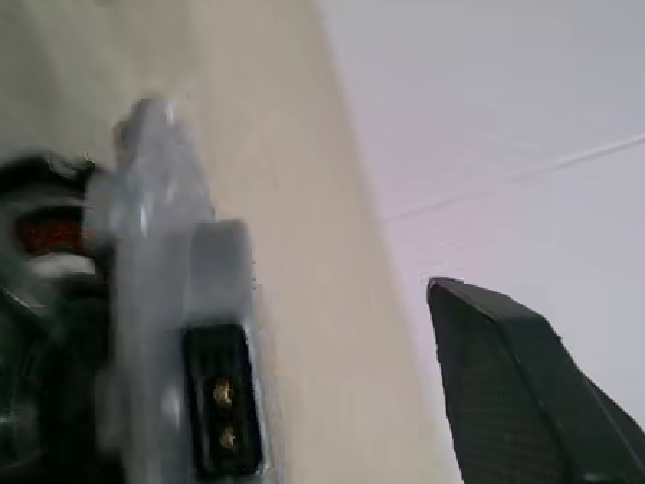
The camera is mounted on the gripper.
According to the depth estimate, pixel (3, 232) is 10.6 centimetres from the camera.
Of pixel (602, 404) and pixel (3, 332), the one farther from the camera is pixel (3, 332).
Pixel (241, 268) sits 9.7 centimetres from the camera.
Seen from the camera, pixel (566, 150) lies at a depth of 70.9 centimetres.
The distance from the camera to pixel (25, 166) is 12.2 centimetres.
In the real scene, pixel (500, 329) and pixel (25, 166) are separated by 10.4 centimetres, point to point.
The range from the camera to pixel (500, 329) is 7.8 centimetres.
